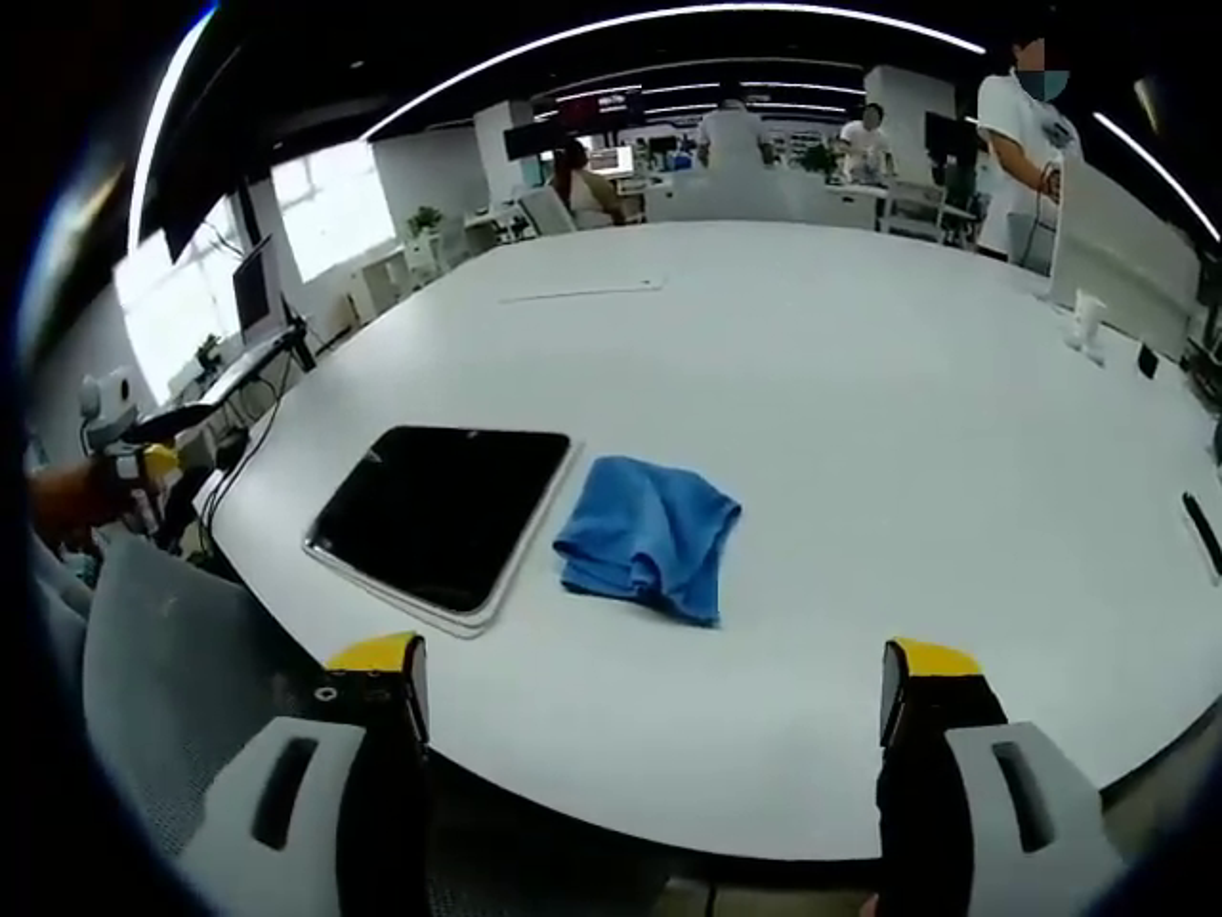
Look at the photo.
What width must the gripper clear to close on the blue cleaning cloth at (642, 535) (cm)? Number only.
8.4
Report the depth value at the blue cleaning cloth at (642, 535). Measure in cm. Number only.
20.2
